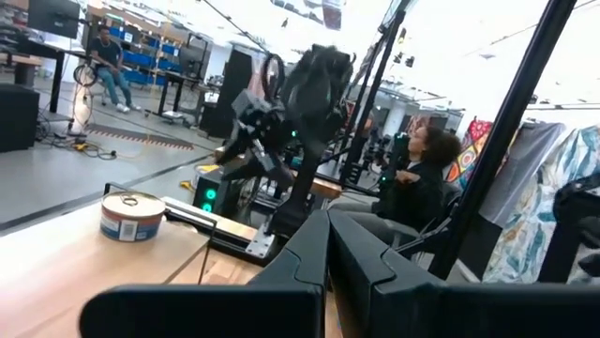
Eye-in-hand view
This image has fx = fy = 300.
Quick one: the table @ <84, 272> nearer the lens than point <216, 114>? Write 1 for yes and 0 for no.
1

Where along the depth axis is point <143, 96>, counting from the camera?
~5.14 meters.

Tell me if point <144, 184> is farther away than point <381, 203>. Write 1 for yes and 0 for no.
1

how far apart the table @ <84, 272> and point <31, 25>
~4.12 meters.

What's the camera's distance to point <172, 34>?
~4.88 meters.

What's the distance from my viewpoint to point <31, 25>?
~3.14 meters.

